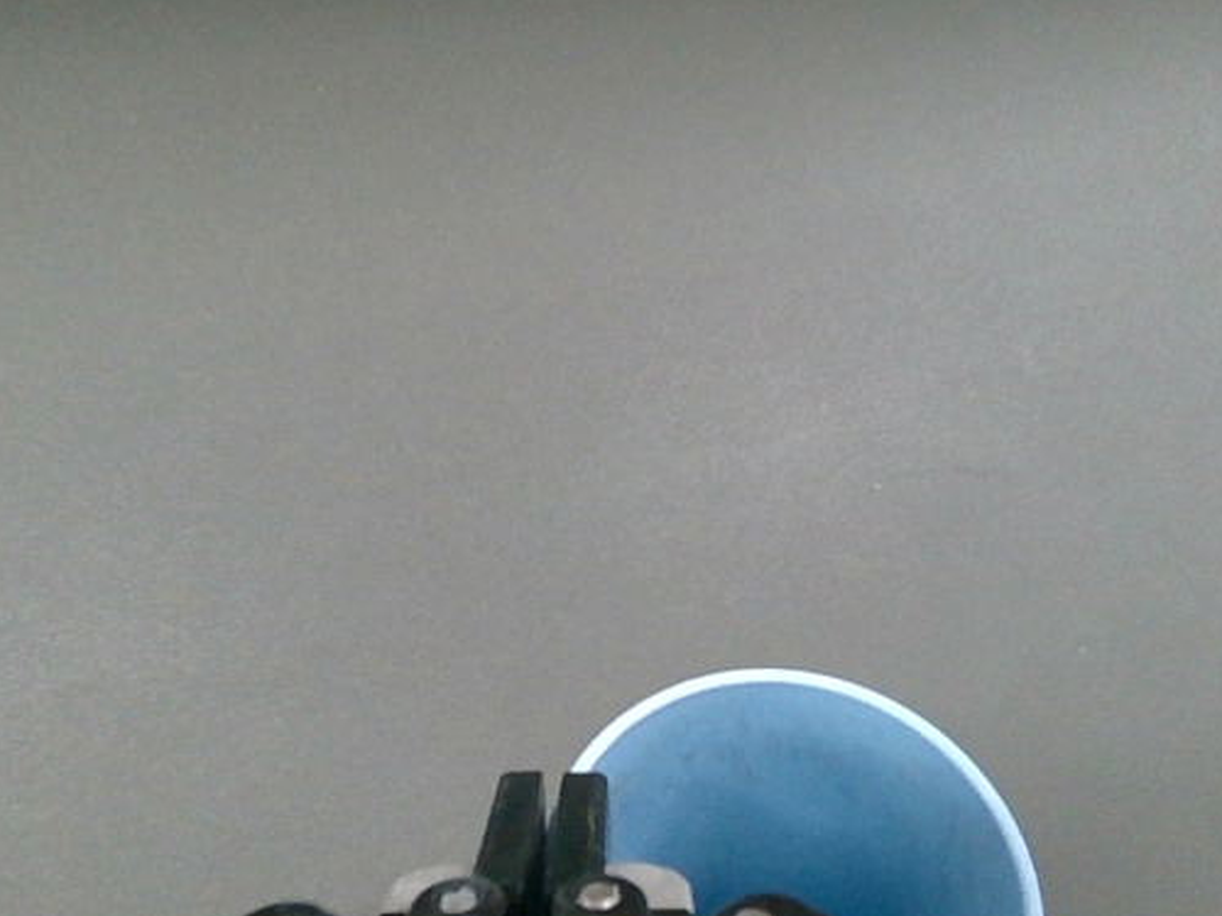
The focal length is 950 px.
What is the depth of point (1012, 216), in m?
0.34
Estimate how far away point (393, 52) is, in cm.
30.9
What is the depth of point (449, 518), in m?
0.27
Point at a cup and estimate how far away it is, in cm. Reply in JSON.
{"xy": [799, 784], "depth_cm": 18.0}
